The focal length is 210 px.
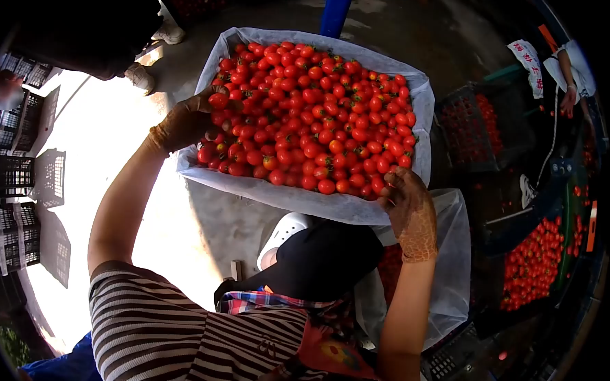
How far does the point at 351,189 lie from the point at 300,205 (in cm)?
10.8

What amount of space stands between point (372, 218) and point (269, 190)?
18.6 cm

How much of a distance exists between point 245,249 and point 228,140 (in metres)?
0.447

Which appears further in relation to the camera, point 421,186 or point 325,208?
point 325,208

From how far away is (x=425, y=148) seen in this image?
368mm

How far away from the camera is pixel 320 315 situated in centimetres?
38.2

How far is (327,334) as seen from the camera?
10.27 inches

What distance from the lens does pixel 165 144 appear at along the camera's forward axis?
0.250 meters

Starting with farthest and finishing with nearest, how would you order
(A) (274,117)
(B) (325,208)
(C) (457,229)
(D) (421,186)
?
(C) (457,229) → (A) (274,117) → (B) (325,208) → (D) (421,186)

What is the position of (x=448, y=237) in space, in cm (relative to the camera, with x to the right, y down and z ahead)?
(43.5, 13.2, 51.5)

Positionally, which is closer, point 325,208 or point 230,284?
point 325,208

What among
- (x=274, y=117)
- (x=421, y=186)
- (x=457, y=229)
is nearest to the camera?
(x=421, y=186)

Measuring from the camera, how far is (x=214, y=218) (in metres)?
0.703

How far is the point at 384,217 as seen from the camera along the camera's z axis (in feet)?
1.182

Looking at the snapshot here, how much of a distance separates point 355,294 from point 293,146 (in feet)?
1.250

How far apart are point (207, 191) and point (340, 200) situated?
1.750 ft

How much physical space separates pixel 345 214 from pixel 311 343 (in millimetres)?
221

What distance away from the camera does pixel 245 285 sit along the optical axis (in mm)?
445

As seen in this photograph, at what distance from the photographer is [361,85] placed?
0.406 metres

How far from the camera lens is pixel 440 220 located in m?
0.529

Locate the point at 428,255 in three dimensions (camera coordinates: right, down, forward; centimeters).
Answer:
(17.1, 8.7, 24.5)

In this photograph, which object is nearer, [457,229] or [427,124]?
[427,124]

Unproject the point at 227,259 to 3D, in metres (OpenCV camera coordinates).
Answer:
(-0.276, 0.246, 0.693)
